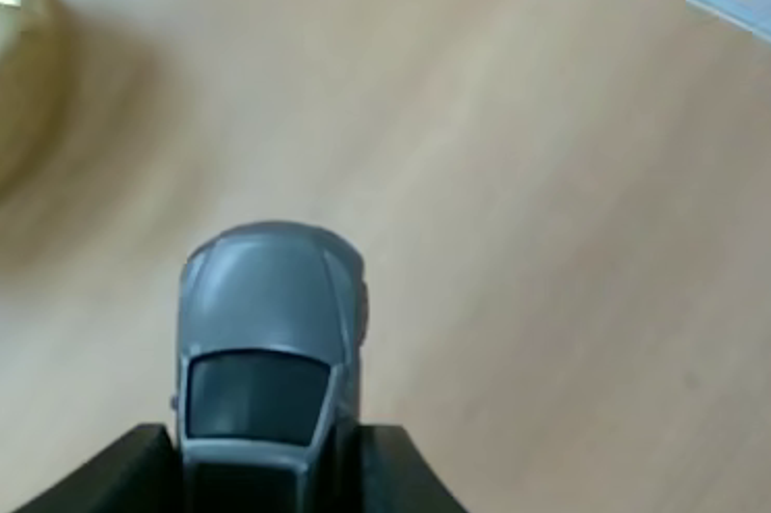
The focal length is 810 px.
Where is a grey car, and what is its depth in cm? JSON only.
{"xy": [273, 304], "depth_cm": 11.0}
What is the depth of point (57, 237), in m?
0.335
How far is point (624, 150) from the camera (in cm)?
29.0
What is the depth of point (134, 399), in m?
0.307
